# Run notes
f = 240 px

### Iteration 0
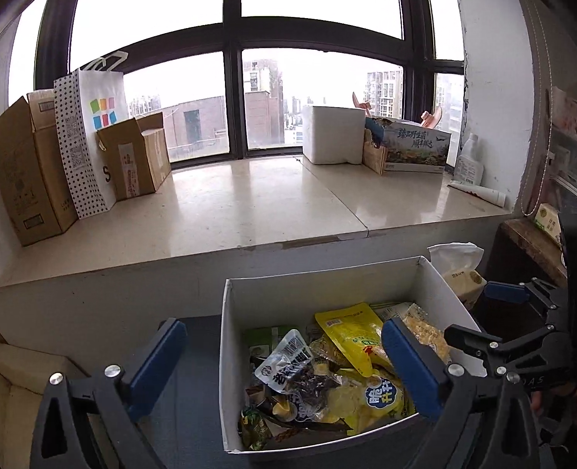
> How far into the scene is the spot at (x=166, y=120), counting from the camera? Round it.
I'd estimate 68 centimetres.
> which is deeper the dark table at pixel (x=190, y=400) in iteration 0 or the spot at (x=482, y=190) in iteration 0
The spot at (x=482, y=190) in iteration 0 is more distant.

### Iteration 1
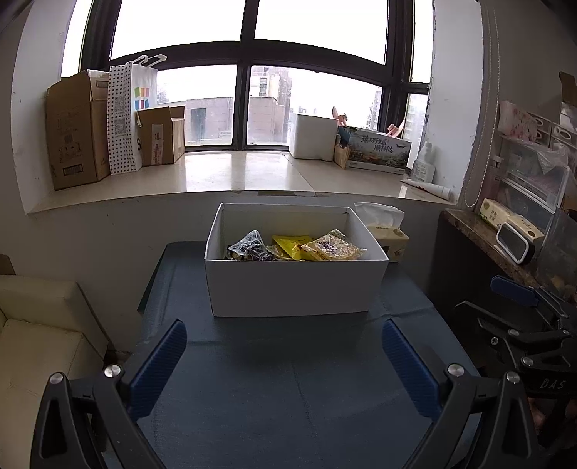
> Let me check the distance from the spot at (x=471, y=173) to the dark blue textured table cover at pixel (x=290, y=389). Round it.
It's about 85 centimetres.
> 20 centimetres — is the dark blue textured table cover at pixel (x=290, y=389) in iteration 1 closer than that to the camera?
Nope
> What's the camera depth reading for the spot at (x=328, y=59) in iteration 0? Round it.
Maybe 69 centimetres.
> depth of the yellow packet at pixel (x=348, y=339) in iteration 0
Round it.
The depth is 26 centimetres.
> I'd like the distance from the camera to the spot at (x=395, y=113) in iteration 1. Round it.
Approximately 100 centimetres.
